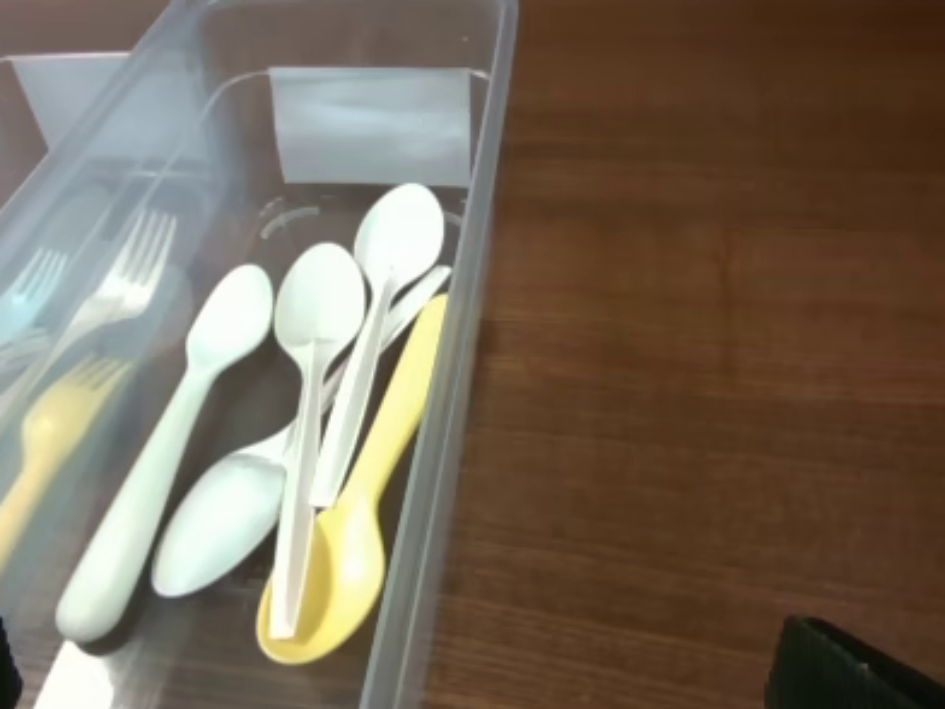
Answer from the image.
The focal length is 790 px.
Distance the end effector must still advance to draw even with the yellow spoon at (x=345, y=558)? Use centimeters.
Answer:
about 11.4cm
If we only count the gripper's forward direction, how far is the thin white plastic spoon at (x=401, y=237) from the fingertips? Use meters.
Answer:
about 0.246m
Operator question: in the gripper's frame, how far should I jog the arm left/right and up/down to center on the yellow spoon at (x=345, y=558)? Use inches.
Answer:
left by 0.5in / down by 3.0in
